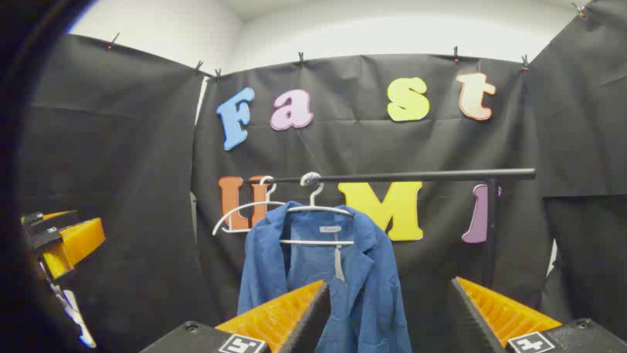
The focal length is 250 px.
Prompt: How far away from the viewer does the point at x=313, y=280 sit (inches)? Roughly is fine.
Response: Around 25 inches.

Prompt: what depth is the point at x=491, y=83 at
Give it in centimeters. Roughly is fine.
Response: Estimated at 90 centimeters.

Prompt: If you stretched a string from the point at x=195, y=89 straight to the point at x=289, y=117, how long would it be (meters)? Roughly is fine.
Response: Around 0.70 meters.

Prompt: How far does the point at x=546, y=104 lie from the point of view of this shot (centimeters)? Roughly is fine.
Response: The depth is 67 centimeters.

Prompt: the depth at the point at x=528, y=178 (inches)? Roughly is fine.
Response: The point at x=528, y=178 sits about 10 inches away.

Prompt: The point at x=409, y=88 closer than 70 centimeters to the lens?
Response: No.

